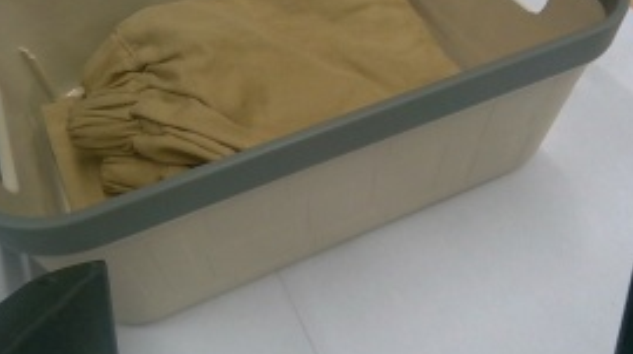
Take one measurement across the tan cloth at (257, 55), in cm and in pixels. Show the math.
True span ≈ 21.8 cm
Opposite edges: (53, 131), (405, 2)
Span in the image = √((405 − 53)² + (131 − 2)²) = 375 px
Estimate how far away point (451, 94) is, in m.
0.18
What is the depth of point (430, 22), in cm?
32.9
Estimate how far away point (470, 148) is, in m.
0.23
